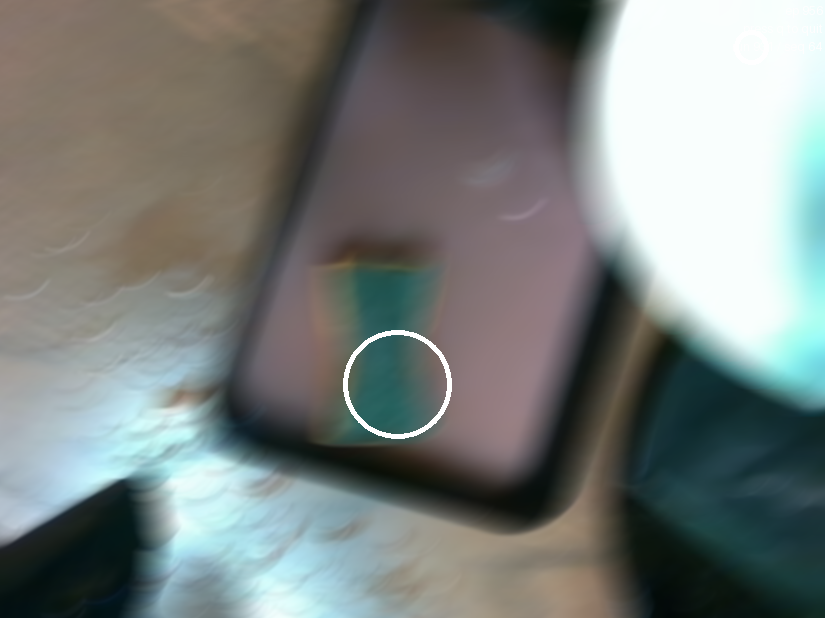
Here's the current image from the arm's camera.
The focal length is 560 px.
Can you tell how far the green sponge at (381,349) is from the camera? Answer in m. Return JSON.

{"value_m": 0.280}

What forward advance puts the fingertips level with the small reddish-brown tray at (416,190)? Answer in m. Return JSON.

{"value_m": 0.231}

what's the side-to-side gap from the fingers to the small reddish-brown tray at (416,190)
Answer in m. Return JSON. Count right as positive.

{"right_m": 0.017}

